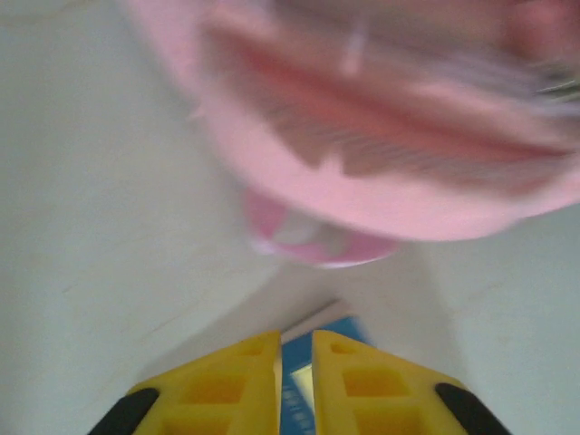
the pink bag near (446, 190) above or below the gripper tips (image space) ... above
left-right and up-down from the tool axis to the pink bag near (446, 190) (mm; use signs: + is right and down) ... [51, -28]
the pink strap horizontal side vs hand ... left
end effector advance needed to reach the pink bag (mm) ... 43
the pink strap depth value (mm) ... 192
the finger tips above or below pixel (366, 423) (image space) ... above
